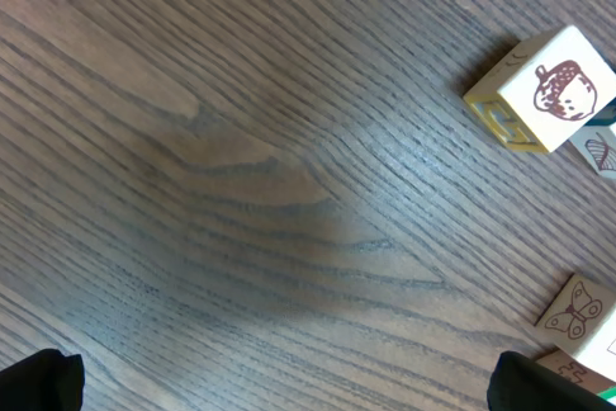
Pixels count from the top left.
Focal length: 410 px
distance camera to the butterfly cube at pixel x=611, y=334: 0.158 m.
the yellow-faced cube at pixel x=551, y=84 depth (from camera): 0.138 m.
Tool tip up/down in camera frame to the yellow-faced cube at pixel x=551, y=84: Up.
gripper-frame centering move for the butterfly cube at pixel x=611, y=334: 0.133 m to the right, then 0.034 m down.
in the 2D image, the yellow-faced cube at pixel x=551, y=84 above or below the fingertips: Above.
